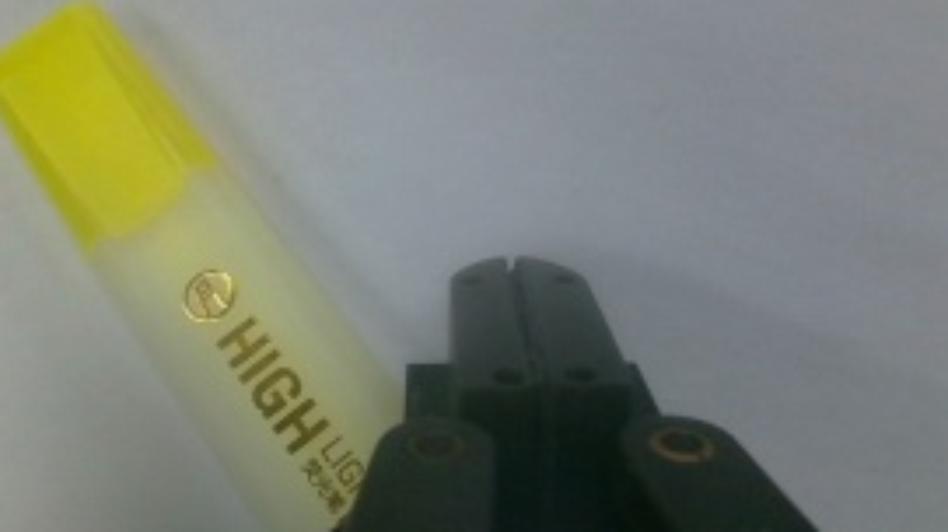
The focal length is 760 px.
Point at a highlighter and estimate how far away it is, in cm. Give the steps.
Position in the image: (288, 390)
Edges: (127, 314), (263, 223)
Size in pixels = sqrt((263 - 127)^2 + (314 - 223)^2) = 164 px
Real size: about 2.5 cm
Depth = focal length * real size / size in pixels = 760 * 2.5 / 164 = 11.6 cm
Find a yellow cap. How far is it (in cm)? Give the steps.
Position in the image: (113, 145)
Edges: (31, 165), (152, 82)
Size in pixels = sqrt((152 - 31)^2 + (165 - 82)^2) = 147 px
Real size: about 2.2 cm
Depth = focal length * real size / size in pixels = 760 * 2.2 / 147 = 11.4 cm
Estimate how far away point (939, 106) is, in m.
0.116
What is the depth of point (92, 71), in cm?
11.7
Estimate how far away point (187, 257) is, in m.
0.115
